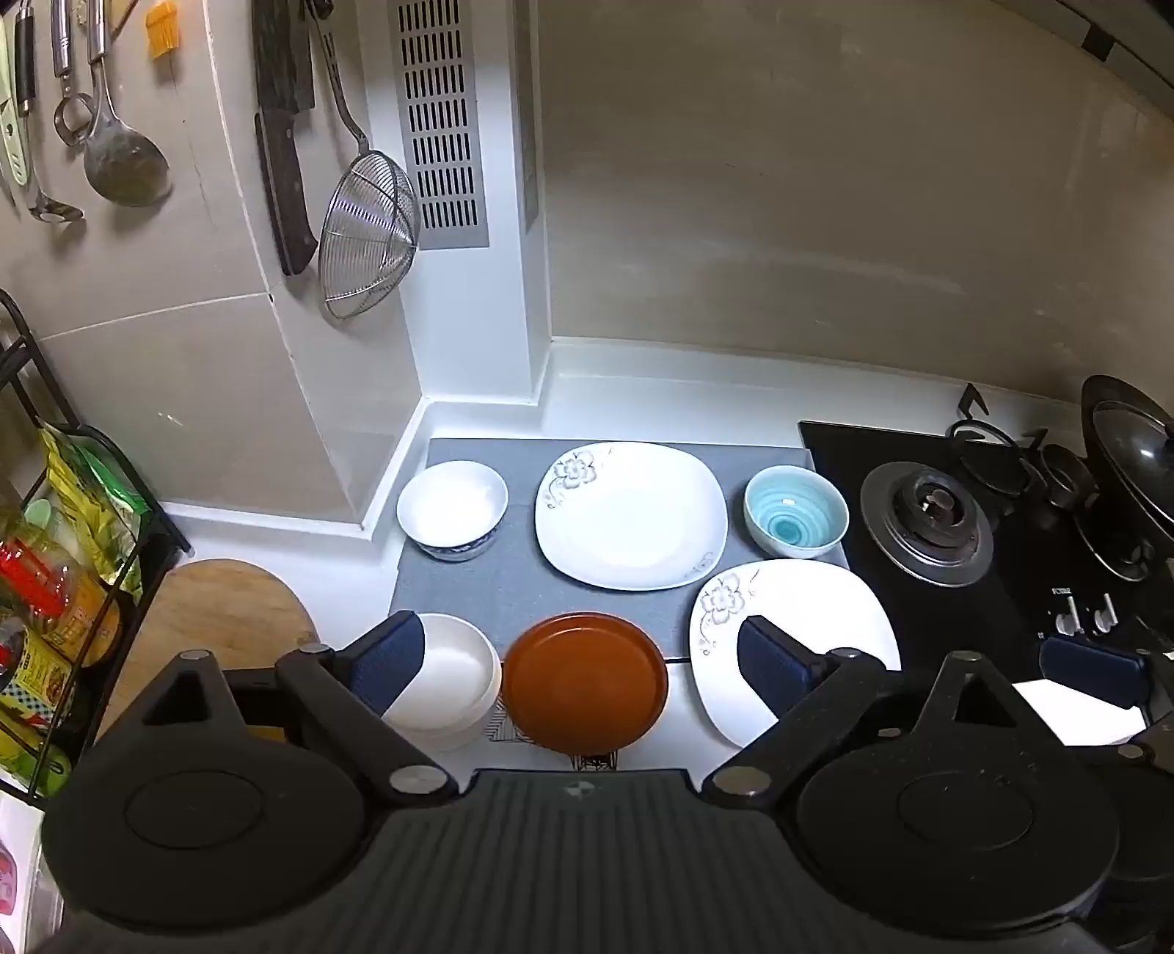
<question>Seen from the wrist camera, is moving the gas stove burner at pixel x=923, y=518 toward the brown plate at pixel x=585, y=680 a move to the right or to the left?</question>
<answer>left</answer>
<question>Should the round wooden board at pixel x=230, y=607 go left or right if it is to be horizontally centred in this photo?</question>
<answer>right</answer>
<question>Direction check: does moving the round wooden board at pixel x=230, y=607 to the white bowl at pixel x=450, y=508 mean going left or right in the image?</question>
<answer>right</answer>
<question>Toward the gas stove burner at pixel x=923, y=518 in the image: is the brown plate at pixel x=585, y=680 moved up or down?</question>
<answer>up</answer>
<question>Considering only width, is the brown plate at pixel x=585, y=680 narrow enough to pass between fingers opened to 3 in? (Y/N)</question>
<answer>N</answer>
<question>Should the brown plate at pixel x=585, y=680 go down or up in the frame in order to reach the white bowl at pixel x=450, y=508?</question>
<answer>up</answer>
